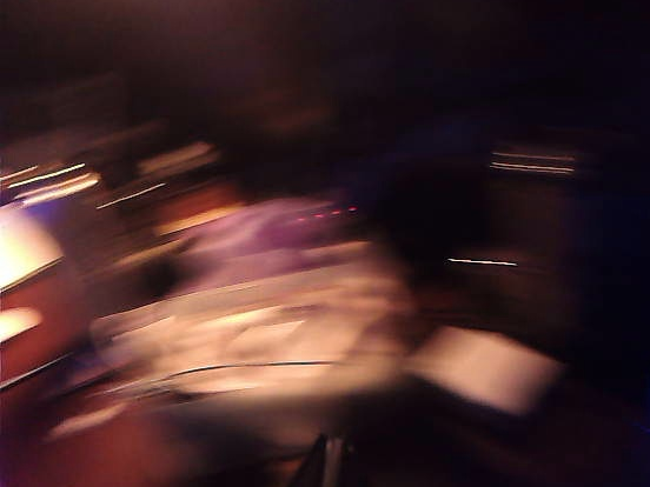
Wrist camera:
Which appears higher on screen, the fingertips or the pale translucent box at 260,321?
The pale translucent box at 260,321

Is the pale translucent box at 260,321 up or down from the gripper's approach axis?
Down

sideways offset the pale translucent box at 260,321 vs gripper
Left: 11.5 centimeters

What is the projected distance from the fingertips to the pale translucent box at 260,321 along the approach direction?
32.7 centimeters

